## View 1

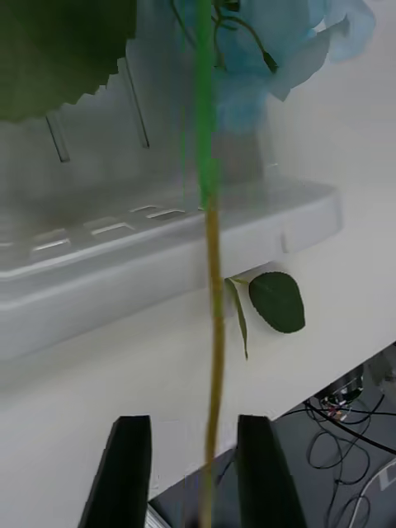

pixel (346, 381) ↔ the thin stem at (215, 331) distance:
31.8 inches
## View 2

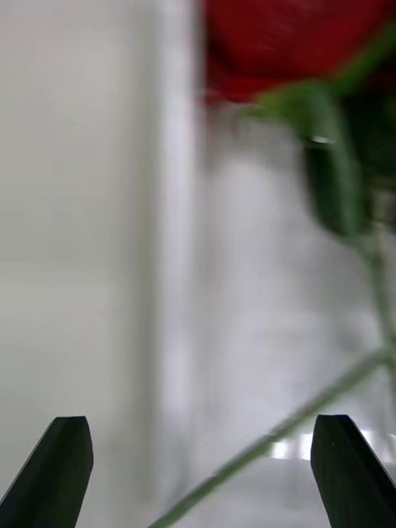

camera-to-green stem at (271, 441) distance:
7.0 inches
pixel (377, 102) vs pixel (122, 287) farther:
pixel (122, 287)
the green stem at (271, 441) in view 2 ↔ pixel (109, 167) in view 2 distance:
6.8 inches
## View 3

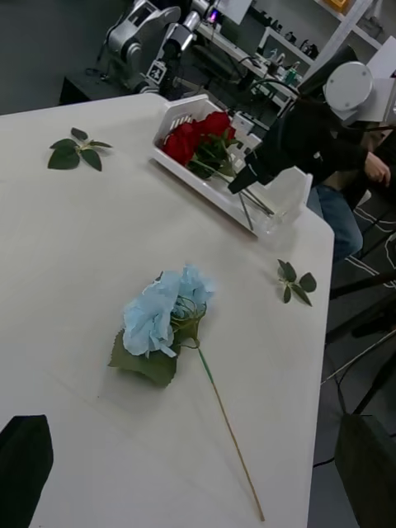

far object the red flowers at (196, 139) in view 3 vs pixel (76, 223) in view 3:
the red flowers at (196, 139) in view 3
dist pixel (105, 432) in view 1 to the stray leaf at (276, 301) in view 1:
6.1 inches
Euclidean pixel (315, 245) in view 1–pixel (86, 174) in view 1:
7.5 inches
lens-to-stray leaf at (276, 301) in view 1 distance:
9.9 inches
